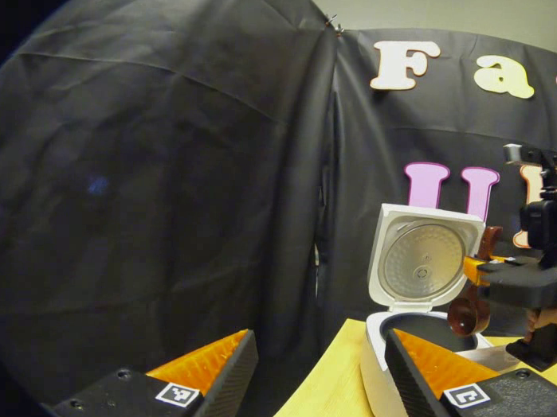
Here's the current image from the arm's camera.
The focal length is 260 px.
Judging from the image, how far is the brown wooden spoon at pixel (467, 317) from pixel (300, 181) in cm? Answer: ~60.0 cm
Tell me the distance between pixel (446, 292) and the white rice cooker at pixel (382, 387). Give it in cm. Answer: ~29.3 cm
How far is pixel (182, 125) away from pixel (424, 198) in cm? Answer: ~73.5 cm
